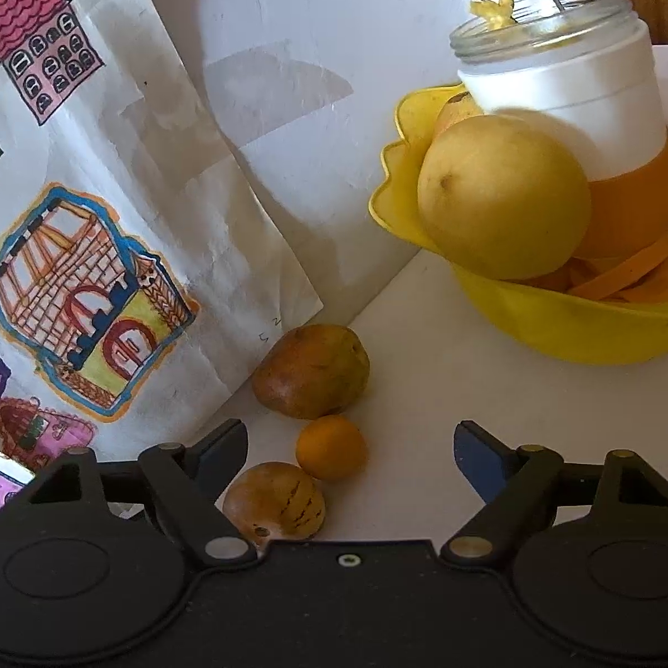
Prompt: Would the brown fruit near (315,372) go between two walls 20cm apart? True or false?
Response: True

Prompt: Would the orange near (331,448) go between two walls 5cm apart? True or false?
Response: True

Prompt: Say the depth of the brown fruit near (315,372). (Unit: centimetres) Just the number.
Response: 20.5

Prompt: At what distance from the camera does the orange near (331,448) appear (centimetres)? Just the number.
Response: 19.8

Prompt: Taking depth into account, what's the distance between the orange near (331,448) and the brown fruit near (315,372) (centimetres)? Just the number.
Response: 3.8

